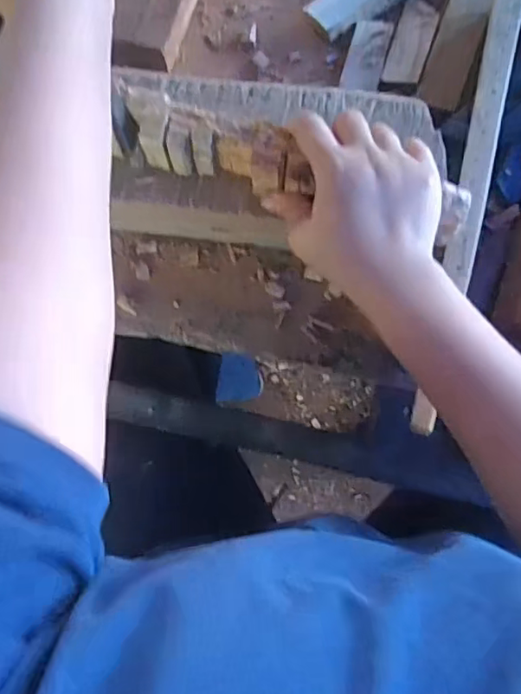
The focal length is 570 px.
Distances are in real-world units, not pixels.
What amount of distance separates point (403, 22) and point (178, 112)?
27.0 cm

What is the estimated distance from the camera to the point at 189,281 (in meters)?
0.518

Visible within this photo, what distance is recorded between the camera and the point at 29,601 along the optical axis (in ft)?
0.566

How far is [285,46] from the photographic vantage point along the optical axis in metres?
0.552

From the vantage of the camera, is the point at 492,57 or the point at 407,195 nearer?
the point at 407,195

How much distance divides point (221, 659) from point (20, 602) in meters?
0.062

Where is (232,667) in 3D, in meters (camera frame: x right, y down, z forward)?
(-0.008, 0.095, 0.168)

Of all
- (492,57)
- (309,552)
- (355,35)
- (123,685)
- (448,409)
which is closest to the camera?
(123,685)

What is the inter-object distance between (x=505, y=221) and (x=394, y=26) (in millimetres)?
221

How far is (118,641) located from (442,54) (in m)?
0.531

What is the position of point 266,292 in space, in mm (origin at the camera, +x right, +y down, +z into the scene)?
(6, -48, 508)

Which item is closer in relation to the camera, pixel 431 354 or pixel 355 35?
pixel 431 354

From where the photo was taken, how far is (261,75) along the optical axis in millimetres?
545

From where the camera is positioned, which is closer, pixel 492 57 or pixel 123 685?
pixel 123 685

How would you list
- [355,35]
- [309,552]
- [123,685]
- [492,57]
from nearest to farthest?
[123,685], [309,552], [492,57], [355,35]

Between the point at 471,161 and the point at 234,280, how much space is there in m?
0.217

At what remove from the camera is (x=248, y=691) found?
163 mm

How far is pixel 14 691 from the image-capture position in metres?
0.151

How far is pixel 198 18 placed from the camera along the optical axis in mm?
562

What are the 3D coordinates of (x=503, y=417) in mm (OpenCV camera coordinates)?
(139, 40, 323)

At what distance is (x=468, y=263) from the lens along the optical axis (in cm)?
41.6

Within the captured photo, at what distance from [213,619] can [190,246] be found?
0.385m

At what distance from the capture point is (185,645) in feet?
0.554
